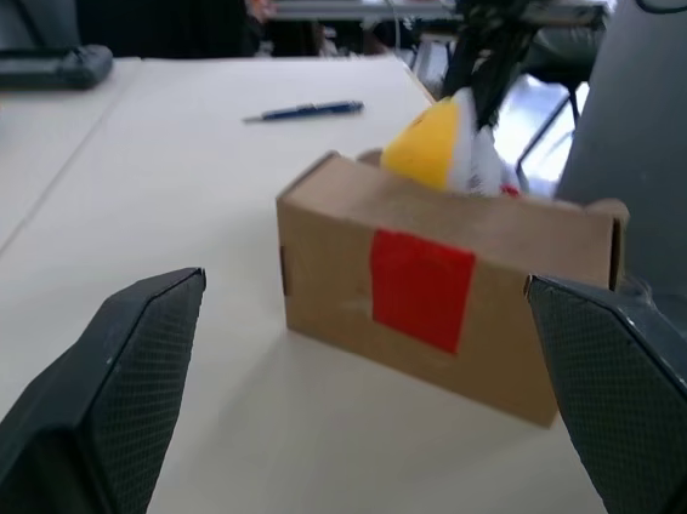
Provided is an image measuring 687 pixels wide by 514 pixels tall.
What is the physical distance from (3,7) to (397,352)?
99.0 centimetres

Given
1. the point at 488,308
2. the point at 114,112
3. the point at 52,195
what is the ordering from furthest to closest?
the point at 114,112
the point at 52,195
the point at 488,308

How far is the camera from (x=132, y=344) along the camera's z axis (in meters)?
0.067

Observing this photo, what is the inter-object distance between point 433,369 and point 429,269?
0.181ft

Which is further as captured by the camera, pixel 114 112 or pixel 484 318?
pixel 114 112

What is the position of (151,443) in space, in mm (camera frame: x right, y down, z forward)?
(-29, 28, 71)

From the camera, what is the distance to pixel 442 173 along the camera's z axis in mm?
226

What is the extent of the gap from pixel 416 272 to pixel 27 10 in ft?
3.303

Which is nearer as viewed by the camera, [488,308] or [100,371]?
[100,371]

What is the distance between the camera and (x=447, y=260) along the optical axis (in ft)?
0.628

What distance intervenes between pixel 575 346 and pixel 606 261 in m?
0.119

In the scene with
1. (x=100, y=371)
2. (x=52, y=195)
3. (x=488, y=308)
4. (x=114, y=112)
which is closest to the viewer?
(x=100, y=371)

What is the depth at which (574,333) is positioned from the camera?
0.084 metres

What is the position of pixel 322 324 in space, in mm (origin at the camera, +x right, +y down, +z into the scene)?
(-11, 34, 245)

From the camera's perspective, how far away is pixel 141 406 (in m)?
0.069

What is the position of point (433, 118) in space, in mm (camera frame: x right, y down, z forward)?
(45, -70, 241)

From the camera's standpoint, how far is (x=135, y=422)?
2.64 inches

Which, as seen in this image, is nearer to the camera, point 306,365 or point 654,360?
point 654,360

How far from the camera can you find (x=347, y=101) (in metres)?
0.549

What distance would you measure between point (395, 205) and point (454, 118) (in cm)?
6.1

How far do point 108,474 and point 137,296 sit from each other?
0.092 ft

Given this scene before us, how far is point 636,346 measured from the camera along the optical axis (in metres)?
0.069

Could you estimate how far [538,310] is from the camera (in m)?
0.100
